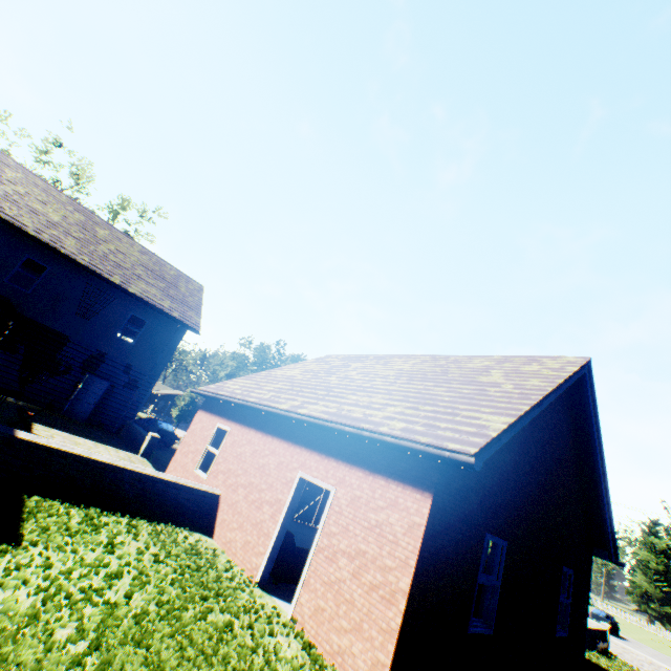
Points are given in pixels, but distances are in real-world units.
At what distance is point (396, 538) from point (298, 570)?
3.51 meters

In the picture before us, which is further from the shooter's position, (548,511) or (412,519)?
(548,511)

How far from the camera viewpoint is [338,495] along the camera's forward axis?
6.38m

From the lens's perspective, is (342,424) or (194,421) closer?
(342,424)

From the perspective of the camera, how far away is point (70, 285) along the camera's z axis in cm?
1698

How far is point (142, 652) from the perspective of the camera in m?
3.50

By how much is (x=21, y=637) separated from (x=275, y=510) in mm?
4627

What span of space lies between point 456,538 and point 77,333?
63.5ft

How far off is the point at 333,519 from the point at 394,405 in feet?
8.77

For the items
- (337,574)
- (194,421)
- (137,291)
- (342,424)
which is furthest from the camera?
(137,291)

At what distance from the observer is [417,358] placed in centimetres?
1316

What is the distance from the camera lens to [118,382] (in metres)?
18.2

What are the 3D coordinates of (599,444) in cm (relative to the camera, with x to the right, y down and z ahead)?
(775, 319, 986)

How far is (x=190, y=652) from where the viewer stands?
150 inches

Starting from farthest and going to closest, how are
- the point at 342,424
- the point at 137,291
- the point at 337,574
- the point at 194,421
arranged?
1. the point at 137,291
2. the point at 194,421
3. the point at 342,424
4. the point at 337,574

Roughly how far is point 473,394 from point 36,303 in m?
19.7

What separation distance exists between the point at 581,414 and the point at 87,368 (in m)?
21.4

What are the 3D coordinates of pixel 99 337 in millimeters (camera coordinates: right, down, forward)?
(-12464, 83, 17688)

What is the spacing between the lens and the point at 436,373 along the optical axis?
33.0 ft

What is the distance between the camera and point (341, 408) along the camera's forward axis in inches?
312

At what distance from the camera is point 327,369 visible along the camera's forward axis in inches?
529

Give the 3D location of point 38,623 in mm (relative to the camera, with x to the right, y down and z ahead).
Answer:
(-2954, 2860, 3334)

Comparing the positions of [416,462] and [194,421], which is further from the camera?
[194,421]
